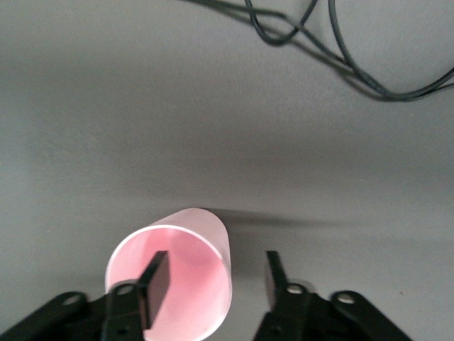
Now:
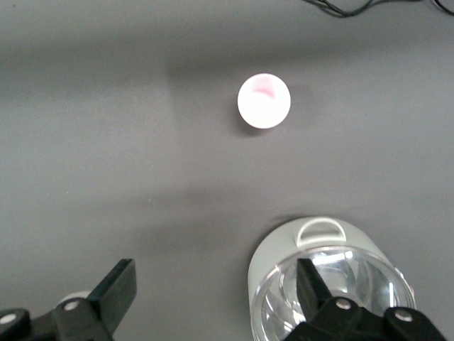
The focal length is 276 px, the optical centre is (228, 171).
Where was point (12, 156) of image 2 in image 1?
out of view
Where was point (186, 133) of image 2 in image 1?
[52, 261]
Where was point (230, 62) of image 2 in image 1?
[149, 149]
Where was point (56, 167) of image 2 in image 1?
out of view
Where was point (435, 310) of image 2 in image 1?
out of view
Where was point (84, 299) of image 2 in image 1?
on the gripper
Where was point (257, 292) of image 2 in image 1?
out of view
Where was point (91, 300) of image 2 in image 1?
on the gripper
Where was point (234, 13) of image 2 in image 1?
[169, 58]
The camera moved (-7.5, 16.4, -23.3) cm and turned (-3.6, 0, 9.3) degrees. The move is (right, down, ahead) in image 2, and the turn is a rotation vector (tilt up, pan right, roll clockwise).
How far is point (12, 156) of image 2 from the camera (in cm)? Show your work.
Match in image 1: out of view, so can't triangulate
Depth by eye ≈ 52.2 cm
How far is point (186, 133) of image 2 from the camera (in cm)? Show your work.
Match in image 1: (52, 261)
Lens distortion: small
Corrected for the turn = (52, 261) rotated by (3.6, 0, -9.3) degrees = (71, 269)
Parallax in y = 269 - 133 = 136 px
Pixels from centre = 269 - 171 = 98 px
Depth = (focal length * move down - pixels from centre * move ahead) / parallax = (276 * 16.4 - 98 * (-23.3)) / 136 = (4526.4 - (-2283.4)) / 136 = 6809.8 / 136 = 50.1 cm
